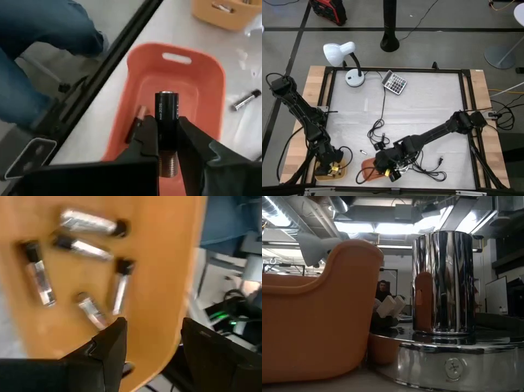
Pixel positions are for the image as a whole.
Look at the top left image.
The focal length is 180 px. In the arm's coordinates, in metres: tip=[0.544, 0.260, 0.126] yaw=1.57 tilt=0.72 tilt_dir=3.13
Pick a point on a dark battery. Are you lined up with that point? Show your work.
Dark battery: at (164, 111)
Spot straight below the gripper: (161, 146)
Gap right in the image ≈ -0.006 m
Gap up in the image ≈ 0.007 m
Image right, in the arm's axes = (cos(yaw), sin(yaw)) = (cos(1.57), sin(1.57)) = (0.001, 1.000)
Image up, in the arm's axes = (-sin(yaw), cos(yaw)) = (-1.000, 0.001)
Move = gap right × image right + gap up × image up = -0.006 × (0.001, 1.000) + 0.007 × (-1.000, 0.001) = (-0.007, -0.006) m
New position = tip + move = (0.544, 0.260) + (-0.007, -0.006) = (0.537, 0.254) m
Distance to move = √((-0.007)² + (-0.006)²) = 0.009 m
Lined up (within 0.02 m)? 0.009 < 0.02, so yes
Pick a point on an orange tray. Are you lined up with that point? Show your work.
Orange tray: at (209, 76)
Spot straight below the gripper: (161, 146)
Gap right in the image ≈ 0.053 m
Gap up in the image ≈ 0.075 m
Image right, in the arm's axes = (cos(yaw), sin(yaw)) = (cos(1.57), sin(1.57)) = (0.001, 1.000)
Image up, in the arm's axes = (-sin(yaw), cos(yaw)) = (-1.000, 0.001)
Move = gap right × image right + gap up × image up = 0.053 × (0.001, 1.000) + 0.075 × (-1.000, 0.001) = (-0.075, 0.053) m
New position = tip + move = (0.544, 0.260) + (-0.075, 0.053) = (0.469, 0.313) m
Distance to move = √((-0.075)² + 0.053²) = 0.092 m
Lined up (within 0.02 m)? 0.092 ≥ 0.02, so no
